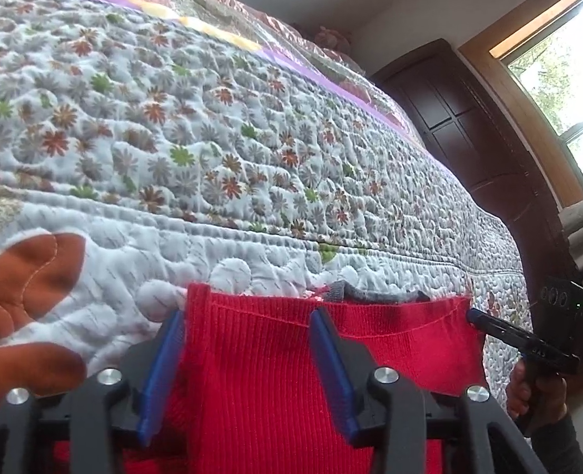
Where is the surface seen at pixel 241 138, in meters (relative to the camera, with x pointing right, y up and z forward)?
(-0.030, 0.062, 0.194)

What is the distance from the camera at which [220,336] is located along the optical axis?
13.5cm

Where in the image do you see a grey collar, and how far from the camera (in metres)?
(378, 295), 0.238 metres

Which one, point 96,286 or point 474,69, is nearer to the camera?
point 96,286

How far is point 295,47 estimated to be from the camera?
1030 mm

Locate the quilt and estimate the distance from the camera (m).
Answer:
(88,136), 0.122 m

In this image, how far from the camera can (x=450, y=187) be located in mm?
462

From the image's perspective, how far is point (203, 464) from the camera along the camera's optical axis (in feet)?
0.340

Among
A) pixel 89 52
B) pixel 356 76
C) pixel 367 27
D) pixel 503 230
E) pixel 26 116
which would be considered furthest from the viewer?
pixel 367 27

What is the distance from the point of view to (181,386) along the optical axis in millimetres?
118

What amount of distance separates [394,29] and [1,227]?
219.8 cm

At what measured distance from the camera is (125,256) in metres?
0.122

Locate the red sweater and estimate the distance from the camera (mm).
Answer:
(283, 399), 139 mm

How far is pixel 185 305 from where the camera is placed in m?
0.137

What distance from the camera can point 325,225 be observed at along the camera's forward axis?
0.226 meters

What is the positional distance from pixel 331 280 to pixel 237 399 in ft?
0.362

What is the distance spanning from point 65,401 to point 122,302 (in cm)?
5.8

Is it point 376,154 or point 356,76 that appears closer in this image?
point 376,154

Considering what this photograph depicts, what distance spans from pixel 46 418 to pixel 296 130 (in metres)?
0.227

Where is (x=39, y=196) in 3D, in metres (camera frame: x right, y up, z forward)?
(-0.100, 0.016, 0.100)
